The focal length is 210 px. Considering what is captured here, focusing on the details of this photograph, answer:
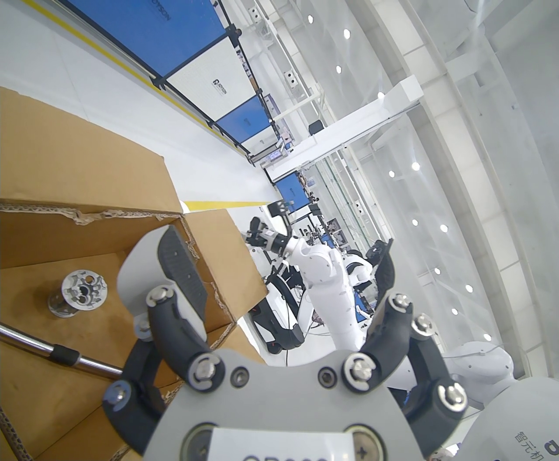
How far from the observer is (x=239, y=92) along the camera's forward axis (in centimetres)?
325.2

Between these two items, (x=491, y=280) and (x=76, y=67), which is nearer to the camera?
(x=76, y=67)

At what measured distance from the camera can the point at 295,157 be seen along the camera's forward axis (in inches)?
287.40

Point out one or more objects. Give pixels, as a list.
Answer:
- rod (44, 345)

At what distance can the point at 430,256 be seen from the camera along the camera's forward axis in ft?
27.591

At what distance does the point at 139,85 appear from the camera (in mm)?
2024

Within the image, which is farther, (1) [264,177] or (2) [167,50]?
(1) [264,177]

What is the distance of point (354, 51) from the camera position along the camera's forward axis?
6810 millimetres

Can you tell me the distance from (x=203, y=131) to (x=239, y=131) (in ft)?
4.179

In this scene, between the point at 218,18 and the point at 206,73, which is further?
the point at 206,73

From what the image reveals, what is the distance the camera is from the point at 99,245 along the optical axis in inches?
12.88

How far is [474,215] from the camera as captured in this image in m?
6.765

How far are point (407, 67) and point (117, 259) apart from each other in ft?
28.097

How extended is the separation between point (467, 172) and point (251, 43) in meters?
8.252

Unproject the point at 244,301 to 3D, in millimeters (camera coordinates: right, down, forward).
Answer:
(-87, 154, 449)

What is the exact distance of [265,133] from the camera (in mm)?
5097

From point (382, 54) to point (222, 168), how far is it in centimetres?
713.6

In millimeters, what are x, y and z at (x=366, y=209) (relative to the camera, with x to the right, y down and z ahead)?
(3351, -857, 8576)
